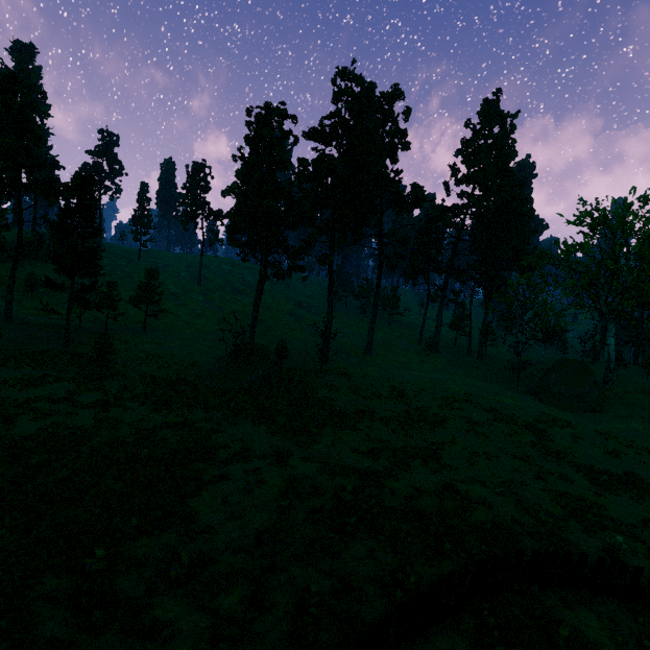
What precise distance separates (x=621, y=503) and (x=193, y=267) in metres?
80.3

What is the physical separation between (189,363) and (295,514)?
28.0 metres

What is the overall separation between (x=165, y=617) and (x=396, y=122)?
52.8 meters

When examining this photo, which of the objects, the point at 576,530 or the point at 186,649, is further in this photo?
the point at 576,530

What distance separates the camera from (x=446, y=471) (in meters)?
19.0

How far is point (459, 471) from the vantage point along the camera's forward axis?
19.3 meters

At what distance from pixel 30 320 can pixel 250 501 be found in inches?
1524

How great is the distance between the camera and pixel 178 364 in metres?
35.1

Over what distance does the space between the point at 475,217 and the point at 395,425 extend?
4101cm

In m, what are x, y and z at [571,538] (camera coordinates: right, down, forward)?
(9.82, 8.54, 13.26)

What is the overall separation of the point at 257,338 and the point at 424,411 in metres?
29.1

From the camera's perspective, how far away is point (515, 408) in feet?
108

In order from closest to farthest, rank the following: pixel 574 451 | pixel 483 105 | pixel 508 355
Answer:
1. pixel 574 451
2. pixel 483 105
3. pixel 508 355

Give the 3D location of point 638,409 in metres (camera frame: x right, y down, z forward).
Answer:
(32.02, 8.65, 34.00)

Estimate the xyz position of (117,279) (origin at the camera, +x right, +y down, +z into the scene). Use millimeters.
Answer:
(-37924, -8367, 61157)

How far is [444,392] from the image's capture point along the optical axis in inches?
1396

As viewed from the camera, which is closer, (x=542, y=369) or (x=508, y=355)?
(x=542, y=369)

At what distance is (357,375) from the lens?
3841cm

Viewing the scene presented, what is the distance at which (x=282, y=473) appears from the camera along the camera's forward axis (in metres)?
15.0

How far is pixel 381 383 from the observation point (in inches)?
1431

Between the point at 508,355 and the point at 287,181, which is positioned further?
the point at 508,355

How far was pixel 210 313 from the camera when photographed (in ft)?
197

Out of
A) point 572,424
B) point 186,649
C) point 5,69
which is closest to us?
point 186,649
